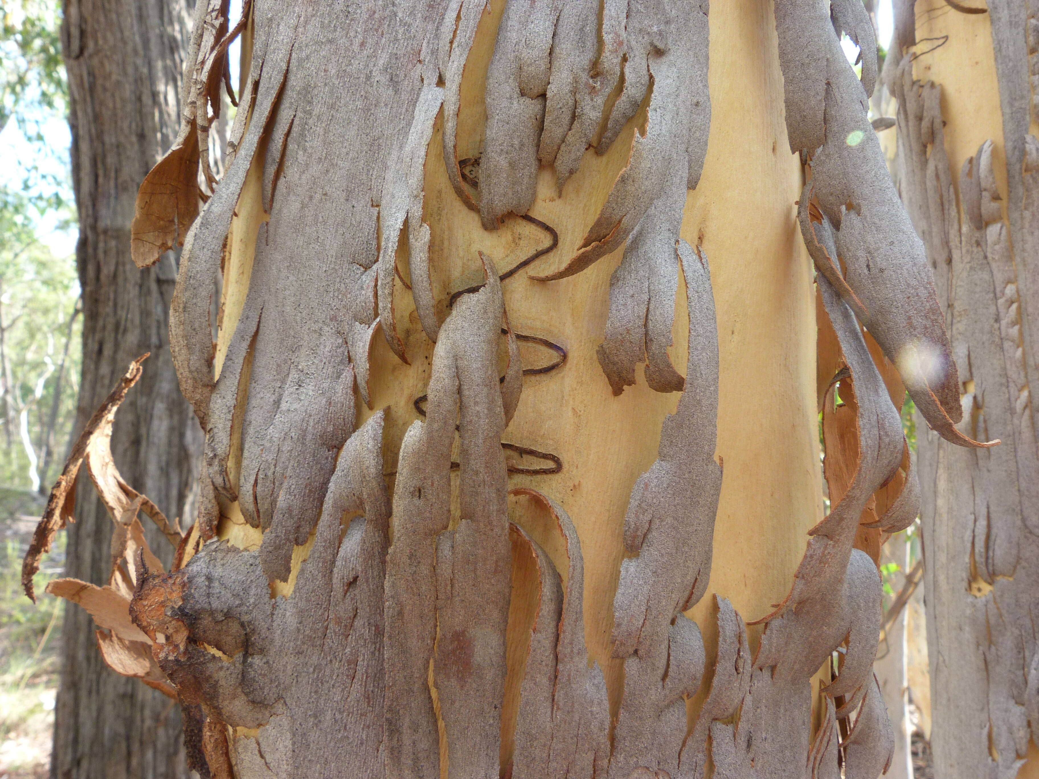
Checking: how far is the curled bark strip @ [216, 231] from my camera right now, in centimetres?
34 cm, roughly.
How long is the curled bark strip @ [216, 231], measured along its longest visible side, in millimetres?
I'd put the curled bark strip @ [216, 231] at 140 mm.
